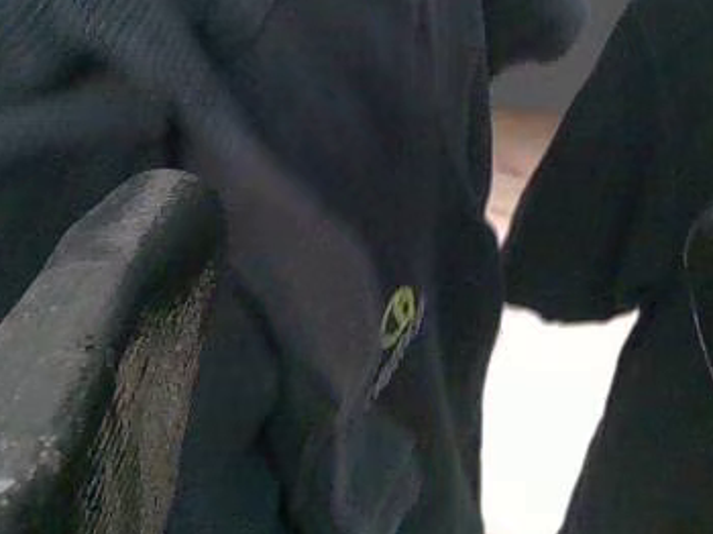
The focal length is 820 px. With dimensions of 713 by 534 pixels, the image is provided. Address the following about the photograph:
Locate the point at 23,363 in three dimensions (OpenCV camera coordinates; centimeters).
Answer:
(-2.5, 0.7, 6.4)

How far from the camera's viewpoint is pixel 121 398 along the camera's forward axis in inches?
2.66

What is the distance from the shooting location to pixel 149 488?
0.247ft

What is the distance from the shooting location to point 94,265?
75 mm

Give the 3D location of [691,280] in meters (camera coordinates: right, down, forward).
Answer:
(0.041, 0.002, 0.098)

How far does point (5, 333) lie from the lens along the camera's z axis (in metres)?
0.069

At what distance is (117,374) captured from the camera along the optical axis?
6.7 cm

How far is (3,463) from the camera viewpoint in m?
0.058

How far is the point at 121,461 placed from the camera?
0.223 ft

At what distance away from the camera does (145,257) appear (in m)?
0.079

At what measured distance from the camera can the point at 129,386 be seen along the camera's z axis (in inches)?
2.73
